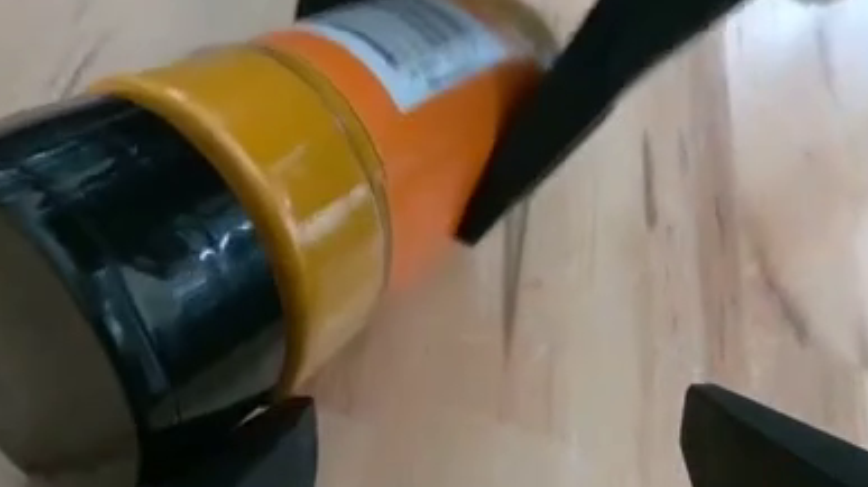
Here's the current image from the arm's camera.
1. Before approaching the dark cap seen at x=43, y=304, how far must I move horizontally and vertically to be lined up? Answer in centimeters.
4.7 cm left, then 3.1 cm up
2. Where along the depth axis is the dark cap seen at x=43, y=304, counting from the camera? Answer in centimeters.
7.0 cm
